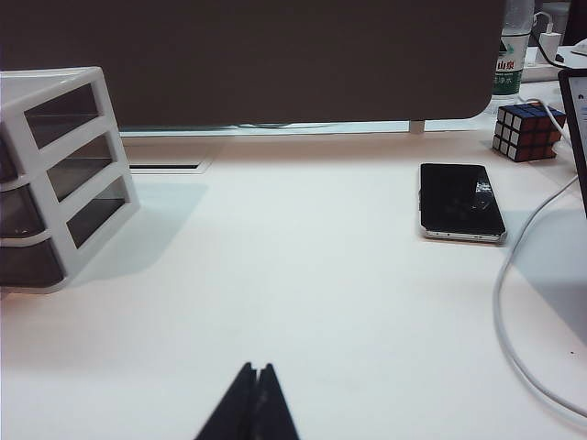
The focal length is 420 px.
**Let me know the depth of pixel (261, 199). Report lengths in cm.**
49.8 cm or so.

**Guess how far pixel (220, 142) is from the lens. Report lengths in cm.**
Depth: 67.2 cm.

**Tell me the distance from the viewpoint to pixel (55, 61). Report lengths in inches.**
The depth is 25.6 in.

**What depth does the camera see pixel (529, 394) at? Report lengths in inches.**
I'd say 10.1 in.

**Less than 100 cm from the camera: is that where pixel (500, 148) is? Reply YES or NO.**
YES

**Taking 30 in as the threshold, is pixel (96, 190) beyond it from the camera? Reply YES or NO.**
NO

